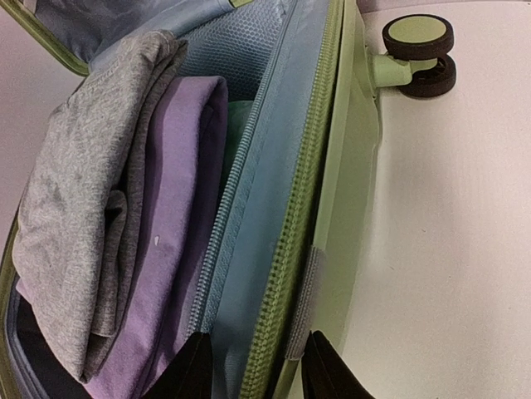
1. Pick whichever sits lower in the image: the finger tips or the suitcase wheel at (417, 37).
The finger tips are lower in the image.
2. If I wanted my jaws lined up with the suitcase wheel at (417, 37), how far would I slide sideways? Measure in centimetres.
About 11.3 cm to the right.
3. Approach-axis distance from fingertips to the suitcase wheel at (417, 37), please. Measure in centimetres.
12.9 cm.
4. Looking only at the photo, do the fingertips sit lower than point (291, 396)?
No.
